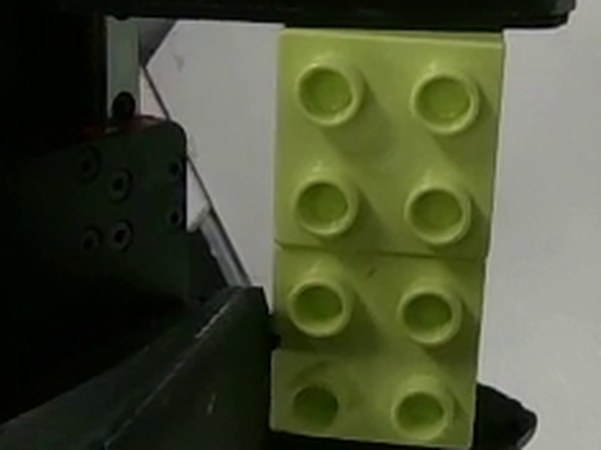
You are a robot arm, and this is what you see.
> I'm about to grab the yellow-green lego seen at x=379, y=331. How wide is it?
around 2.9 centimeters
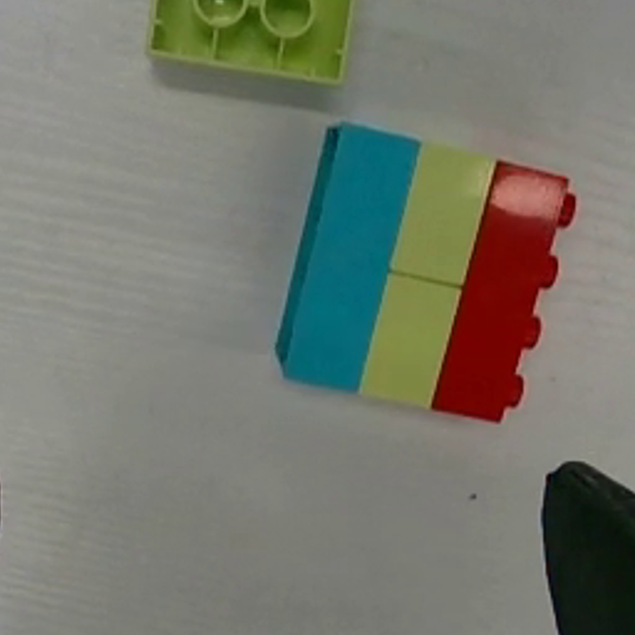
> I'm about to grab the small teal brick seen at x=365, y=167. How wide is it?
around 2.1 centimeters
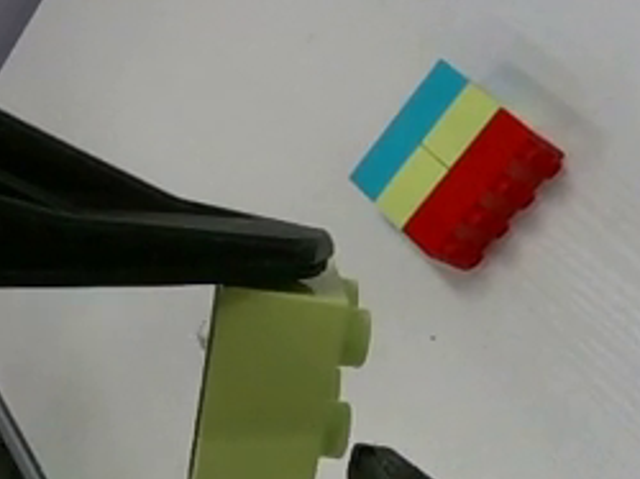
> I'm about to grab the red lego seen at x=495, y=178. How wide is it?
around 3.3 centimeters
